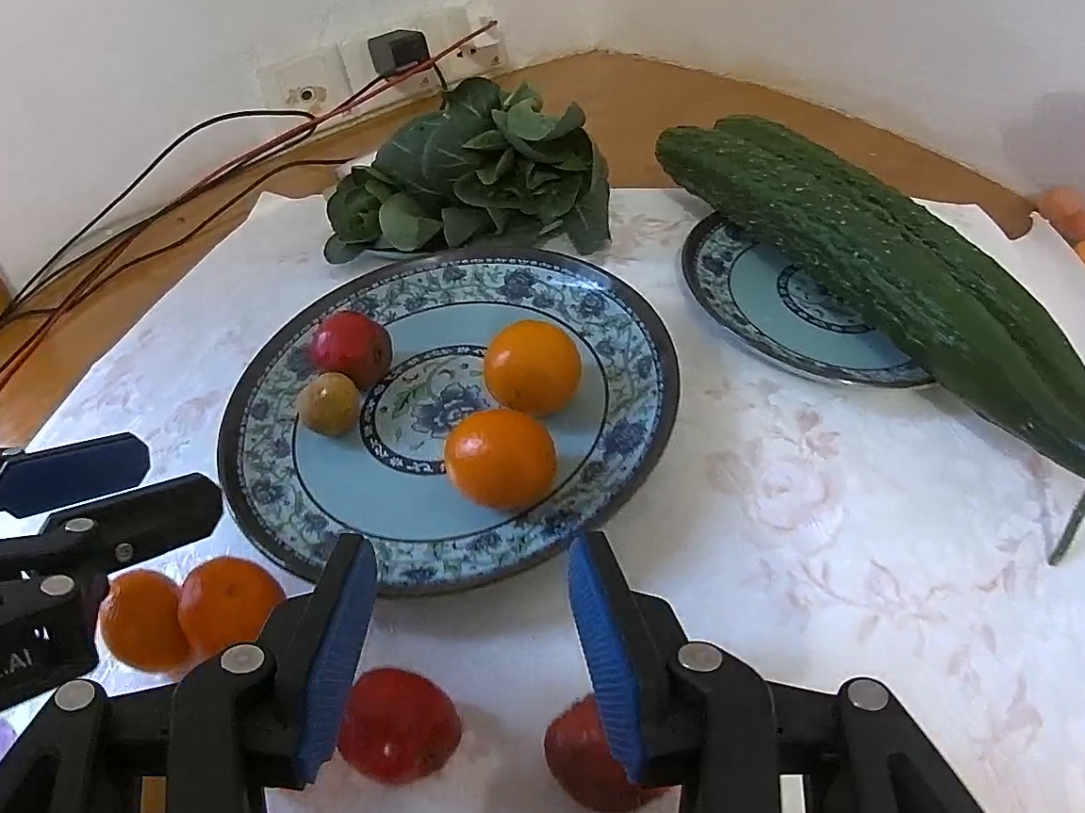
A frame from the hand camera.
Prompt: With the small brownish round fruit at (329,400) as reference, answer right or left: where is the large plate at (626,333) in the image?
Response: Right

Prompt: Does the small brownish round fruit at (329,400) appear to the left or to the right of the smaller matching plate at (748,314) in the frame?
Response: Left

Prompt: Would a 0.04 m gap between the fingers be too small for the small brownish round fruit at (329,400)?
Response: No

